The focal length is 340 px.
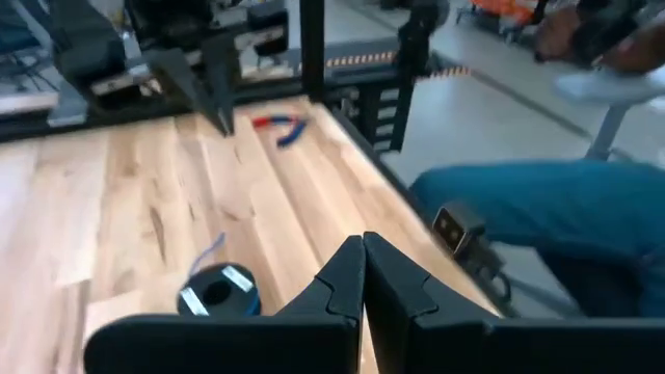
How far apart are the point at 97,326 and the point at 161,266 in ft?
0.25

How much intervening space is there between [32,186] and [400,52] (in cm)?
70.7

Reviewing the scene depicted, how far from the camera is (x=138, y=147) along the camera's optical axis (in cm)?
52.5

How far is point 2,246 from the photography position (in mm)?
368

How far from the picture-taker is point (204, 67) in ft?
0.94

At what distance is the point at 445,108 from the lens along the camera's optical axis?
2.36 m

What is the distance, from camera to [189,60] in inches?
11.13

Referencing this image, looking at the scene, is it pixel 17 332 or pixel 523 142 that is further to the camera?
pixel 523 142

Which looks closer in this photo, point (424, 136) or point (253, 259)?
point (253, 259)

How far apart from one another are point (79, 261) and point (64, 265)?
1.3 cm

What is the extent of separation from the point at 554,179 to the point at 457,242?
22.7 cm

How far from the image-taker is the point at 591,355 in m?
0.04

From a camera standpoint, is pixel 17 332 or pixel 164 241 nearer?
pixel 17 332

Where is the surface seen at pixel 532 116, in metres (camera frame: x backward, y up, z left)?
(-2.327, 0.511, -1.376)

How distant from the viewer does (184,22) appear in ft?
0.91

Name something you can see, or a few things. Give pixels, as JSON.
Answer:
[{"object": "cord", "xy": [217, 291]}]

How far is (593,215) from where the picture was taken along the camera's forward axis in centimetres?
44.7

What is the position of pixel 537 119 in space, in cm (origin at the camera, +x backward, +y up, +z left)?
(-229.1, 48.2, -139.0)
